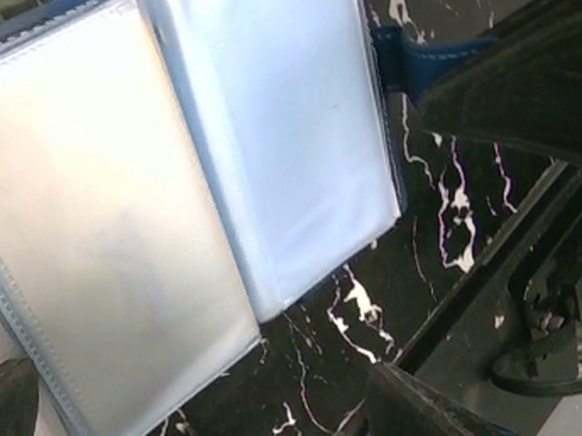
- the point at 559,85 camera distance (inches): 7.1
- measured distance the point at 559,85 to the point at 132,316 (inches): 4.8
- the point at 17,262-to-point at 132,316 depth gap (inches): 0.9
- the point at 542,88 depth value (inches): 7.2
